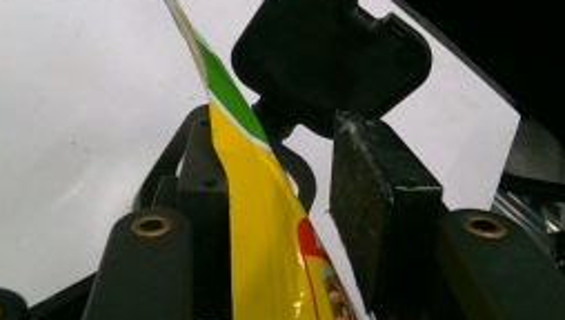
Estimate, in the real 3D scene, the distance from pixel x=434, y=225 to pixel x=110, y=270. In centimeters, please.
5
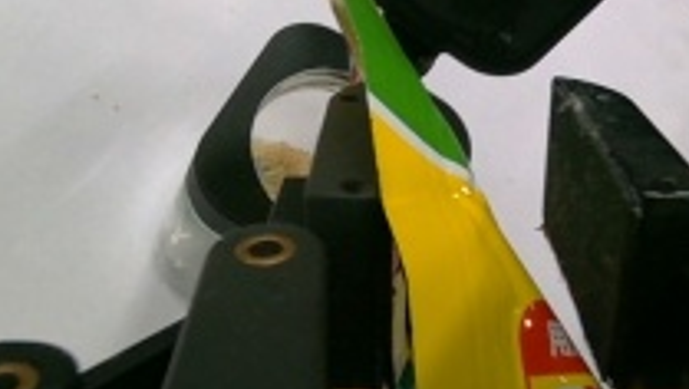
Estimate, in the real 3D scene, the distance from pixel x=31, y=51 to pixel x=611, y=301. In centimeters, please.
25
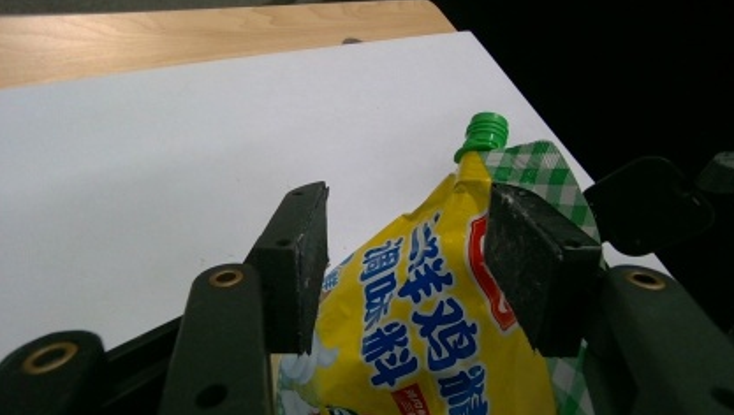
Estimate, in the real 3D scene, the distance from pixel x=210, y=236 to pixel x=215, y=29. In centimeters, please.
24
